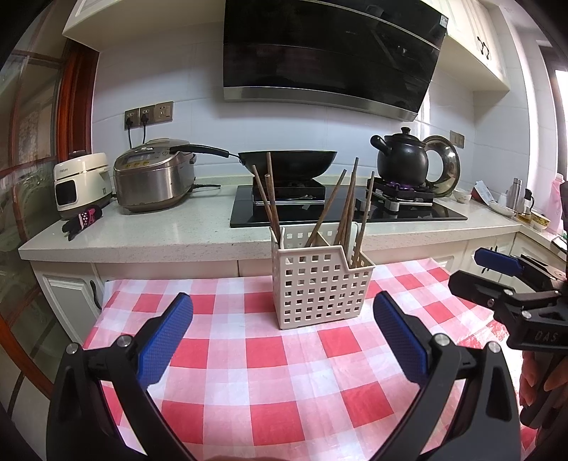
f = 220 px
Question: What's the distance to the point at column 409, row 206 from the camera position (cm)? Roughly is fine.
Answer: about 67 cm

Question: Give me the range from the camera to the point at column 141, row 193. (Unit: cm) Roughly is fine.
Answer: about 52 cm

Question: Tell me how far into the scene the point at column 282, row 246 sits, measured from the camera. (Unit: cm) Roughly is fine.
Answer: about 26 cm

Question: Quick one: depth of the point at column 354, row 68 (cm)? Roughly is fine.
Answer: about 64 cm

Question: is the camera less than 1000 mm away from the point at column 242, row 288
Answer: yes

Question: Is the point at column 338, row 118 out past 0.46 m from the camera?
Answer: yes

